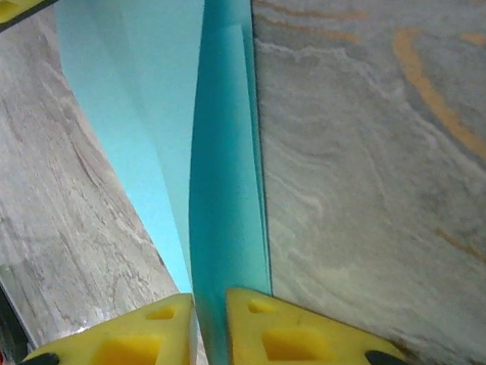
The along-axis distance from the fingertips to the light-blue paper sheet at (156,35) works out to 35mm.
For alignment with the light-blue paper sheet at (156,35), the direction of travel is left.
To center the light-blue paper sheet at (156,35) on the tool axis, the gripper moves 14mm to the left and 57mm up.
